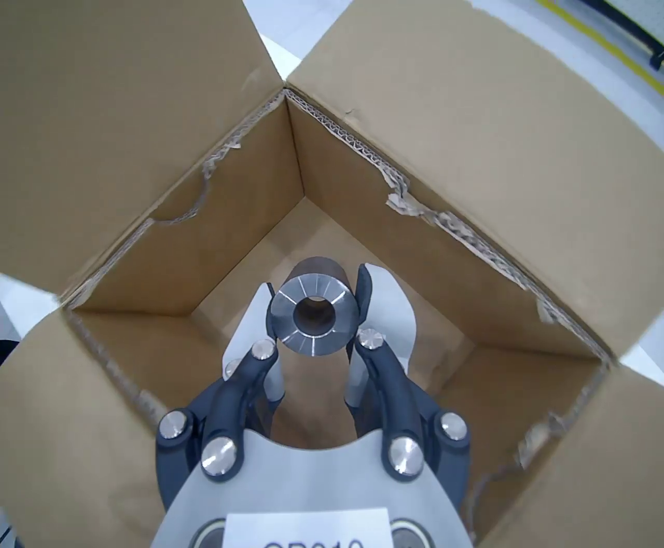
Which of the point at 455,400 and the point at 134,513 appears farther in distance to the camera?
the point at 455,400

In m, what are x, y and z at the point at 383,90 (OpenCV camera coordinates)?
(0.047, -0.134, 0.169)

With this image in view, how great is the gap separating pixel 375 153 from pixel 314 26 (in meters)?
1.57

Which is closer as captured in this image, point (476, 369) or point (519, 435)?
point (519, 435)

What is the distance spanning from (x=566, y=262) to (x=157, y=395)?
0.930ft

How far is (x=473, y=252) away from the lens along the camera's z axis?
164mm

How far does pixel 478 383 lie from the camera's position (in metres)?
0.24

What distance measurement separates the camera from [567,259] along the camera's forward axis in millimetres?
147

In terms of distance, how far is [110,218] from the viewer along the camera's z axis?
165mm

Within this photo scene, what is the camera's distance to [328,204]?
29.7 cm

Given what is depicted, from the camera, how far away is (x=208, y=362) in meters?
0.26

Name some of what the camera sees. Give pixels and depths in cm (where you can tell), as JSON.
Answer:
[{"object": "grey hollow metal cylinder", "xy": [312, 322]}, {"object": "box", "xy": [415, 129], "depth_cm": 16.5}]

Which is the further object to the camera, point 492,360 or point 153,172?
point 492,360

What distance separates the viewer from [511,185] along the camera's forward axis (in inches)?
6.03

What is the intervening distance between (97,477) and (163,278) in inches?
5.78

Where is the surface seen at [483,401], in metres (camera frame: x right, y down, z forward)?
(0.150, 0.111, 0.219)

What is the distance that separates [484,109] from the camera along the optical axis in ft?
0.51

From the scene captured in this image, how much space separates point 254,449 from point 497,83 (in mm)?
241
